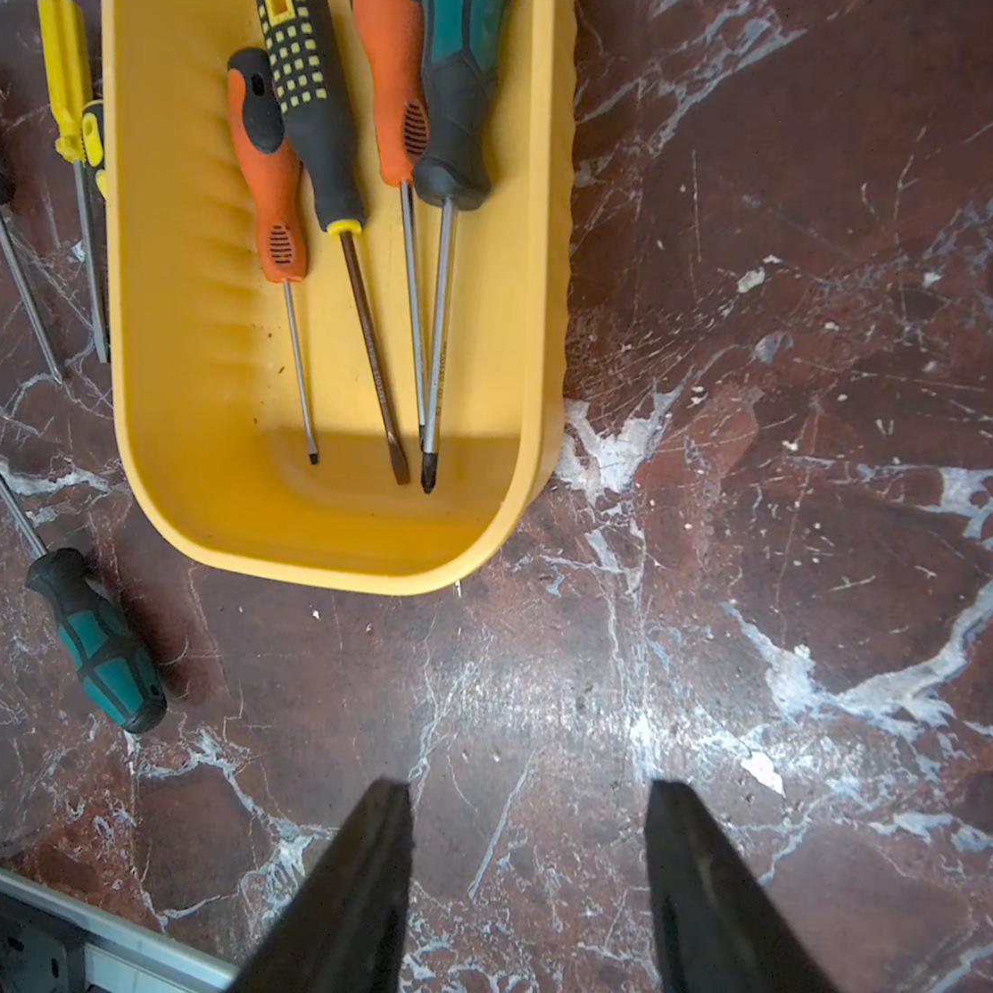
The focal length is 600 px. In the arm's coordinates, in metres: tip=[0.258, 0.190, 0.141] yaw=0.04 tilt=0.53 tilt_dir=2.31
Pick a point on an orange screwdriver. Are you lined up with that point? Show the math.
Orange screwdriver: at (268, 161)
Going straight down, the gripper lands at: (660, 585)
Error right in the picture ≈ -0.153 m
Error up in the picture ≈ 0.152 m
Picture right, in the arm's axes = (cos(yaw), sin(yaw)) = (cos(0.04), sin(0.04)) = (0.999, 0.040)
Picture up, in the arm's axes = (-sin(yaw), cos(yaw)) = (-0.040, 0.999)
Move = error right × picture right + error up × picture up = -0.153 × (0.999, 0.040) + 0.152 × (-0.040, 0.999) = (-0.159, 0.146) m
New position = tip + move = (0.258, 0.190) + (-0.159, 0.146) = (0.099, 0.336) m
Distance to move = √((-0.159)² + 0.146²) = 0.216 m
Lined up (within 0.02 m)? 0.216 ≥ 0.02, so no
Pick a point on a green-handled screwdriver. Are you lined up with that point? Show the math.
Green-handled screwdriver: at (113, 660)
Going straight down, the gripper lands at: (660, 585)
Error right in the picture ≈ -0.257 m
Error up in the picture ≈ -0.053 m
Picture right, in the arm's axes = (cos(yaw), sin(yaw)) = (cos(0.04), sin(0.04)) = (0.999, 0.040)
Picture up, in the arm's axes = (-sin(yaw), cos(yaw)) = (-0.040, 0.999)
Move = error right × picture right + error up × picture up = -0.257 × (0.999, 0.040) + (-0.053) × (-0.040, 0.999) = (-0.255, -0.063) m
New position = tip + move = (0.258, 0.190) + (-0.255, -0.063) = (0.003, 0.127) m
Distance to move = √((-0.255)² + (-0.063)²) = 0.263 m
Lined up (within 0.02 m)? 0.263 ≥ 0.02, so no
